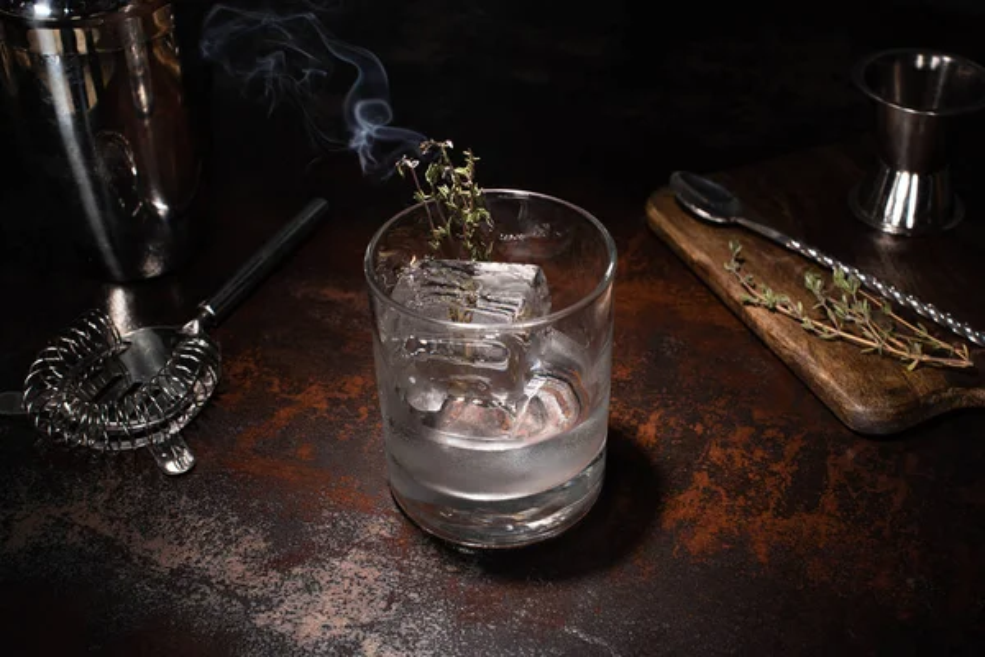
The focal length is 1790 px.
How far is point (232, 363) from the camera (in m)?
0.750
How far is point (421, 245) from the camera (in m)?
0.662
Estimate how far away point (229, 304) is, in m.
0.776
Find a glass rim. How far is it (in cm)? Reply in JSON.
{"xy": [514, 326], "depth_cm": 59.5}
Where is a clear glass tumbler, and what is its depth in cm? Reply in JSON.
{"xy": [496, 370], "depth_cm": 62.8}
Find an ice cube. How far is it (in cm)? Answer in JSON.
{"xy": [465, 349], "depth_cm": 62.6}
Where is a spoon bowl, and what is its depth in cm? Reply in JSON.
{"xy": [705, 197], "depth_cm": 82.8}
